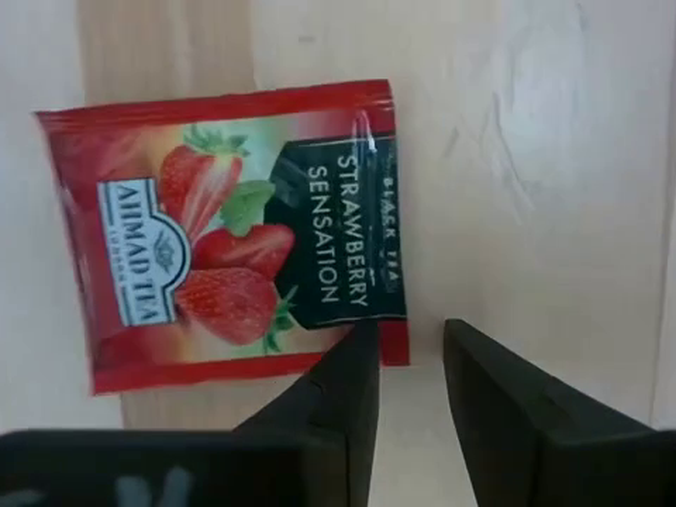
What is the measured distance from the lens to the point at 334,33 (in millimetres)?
101

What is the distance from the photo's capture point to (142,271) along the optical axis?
109mm

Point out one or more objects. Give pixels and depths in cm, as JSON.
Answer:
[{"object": "strawberry tea sachet", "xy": [233, 231], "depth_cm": 10.5}]

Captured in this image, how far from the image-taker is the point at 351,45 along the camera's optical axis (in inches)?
3.98

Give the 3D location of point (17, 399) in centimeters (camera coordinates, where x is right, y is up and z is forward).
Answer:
(-8.1, -3.7, 12.1)

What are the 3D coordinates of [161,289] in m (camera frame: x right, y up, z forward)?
(-0.041, -0.008, 0.109)

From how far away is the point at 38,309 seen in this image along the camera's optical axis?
116 mm

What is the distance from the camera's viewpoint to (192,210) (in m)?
0.106

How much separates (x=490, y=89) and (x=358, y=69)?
0.098ft

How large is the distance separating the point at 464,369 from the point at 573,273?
0.136ft

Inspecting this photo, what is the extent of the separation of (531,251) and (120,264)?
0.096 meters

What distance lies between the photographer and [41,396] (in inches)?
4.74

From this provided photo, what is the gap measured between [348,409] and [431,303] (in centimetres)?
5.1

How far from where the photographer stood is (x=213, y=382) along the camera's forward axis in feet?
0.382

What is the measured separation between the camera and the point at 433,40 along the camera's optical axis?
100 millimetres
